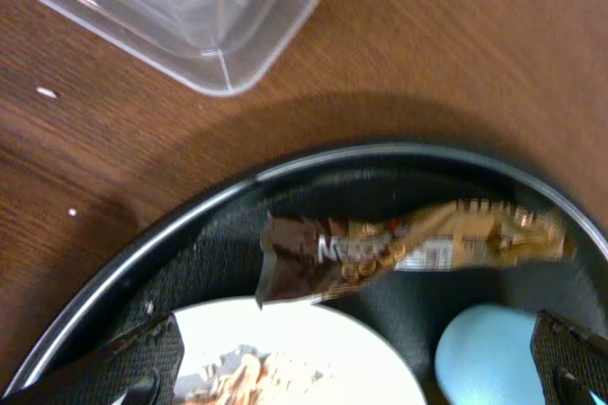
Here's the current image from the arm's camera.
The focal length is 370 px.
Is it a move to the right to line the TCP up with the plate at (322, 338)? Return JSON.

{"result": false}

is the shallow black tray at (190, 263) left of the jaws
Return JSON.

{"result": true}

what is distance of the plate at (322, 338) to the camera
Report lengths in cm. Return JSON.

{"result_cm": 17.6}

Along the approach axis, how far is the shallow black tray ahead of the jaws in cm? Return JSON.

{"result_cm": 6.3}

Does the hand have to go higher or lower in its camera image to point at the plate at (322, 338)? Return JSON.

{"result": "down"}

